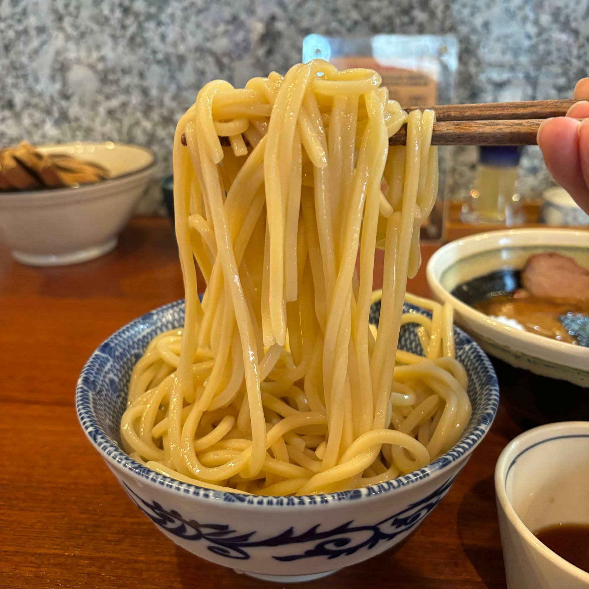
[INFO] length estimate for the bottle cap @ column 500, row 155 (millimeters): 35
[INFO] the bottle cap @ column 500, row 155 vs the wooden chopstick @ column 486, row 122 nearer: wooden chopstick
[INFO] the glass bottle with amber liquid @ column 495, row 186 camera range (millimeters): 637
